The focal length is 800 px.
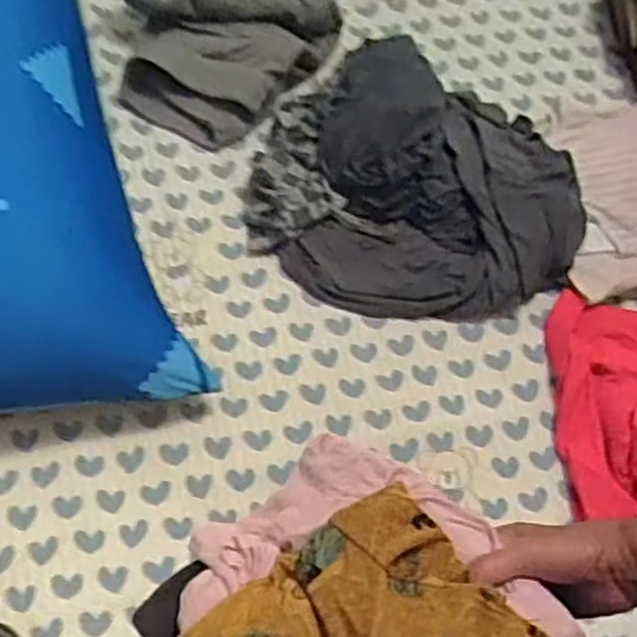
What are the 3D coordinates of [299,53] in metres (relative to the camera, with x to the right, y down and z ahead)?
(-0.028, -0.374, 1.169)

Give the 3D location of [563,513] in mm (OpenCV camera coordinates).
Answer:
(273, 218, 891)

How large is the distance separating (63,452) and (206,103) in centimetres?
52.5

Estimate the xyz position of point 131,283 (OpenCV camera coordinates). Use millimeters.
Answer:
(-200, -36, 847)

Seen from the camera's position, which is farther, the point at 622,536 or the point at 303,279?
the point at 303,279

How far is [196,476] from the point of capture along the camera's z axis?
0.858 m

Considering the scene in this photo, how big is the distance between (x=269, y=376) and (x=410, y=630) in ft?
1.549

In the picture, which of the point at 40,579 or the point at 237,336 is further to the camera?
the point at 237,336

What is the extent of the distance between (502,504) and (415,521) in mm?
369

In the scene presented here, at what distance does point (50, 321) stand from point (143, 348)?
0.318 feet

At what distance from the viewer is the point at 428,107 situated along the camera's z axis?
3.586 feet

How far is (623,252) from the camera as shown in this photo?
106.7cm

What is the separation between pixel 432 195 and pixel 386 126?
110 millimetres

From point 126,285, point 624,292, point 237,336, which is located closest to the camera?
point 126,285

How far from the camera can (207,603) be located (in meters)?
0.528

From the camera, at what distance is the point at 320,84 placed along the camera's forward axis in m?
1.200

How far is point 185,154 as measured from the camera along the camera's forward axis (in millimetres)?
1099

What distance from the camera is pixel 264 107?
1141mm

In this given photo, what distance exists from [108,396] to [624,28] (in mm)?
1034

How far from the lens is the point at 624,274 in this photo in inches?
41.27

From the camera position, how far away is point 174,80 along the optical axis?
1.116m

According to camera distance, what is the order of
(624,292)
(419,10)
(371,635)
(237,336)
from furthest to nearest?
(419,10)
(624,292)
(237,336)
(371,635)

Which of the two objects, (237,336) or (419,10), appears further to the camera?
(419,10)
